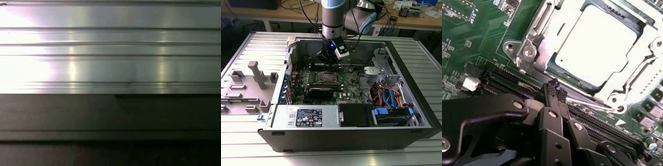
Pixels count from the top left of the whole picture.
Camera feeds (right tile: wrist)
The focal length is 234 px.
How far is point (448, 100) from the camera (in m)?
0.093
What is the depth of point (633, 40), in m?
0.146
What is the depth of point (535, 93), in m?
0.171
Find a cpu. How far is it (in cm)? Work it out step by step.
Location: (595, 43)
Endpoints: (579, 78), (616, 18)
Apparent span = sqrt((616 - 579)**2 + (78 - 18)**2) = 70 px
Actual span ~ 4.3 cm
Depth = focal length * actual span / apparent span = 234 * 4.3 / 70 = 14.4 cm
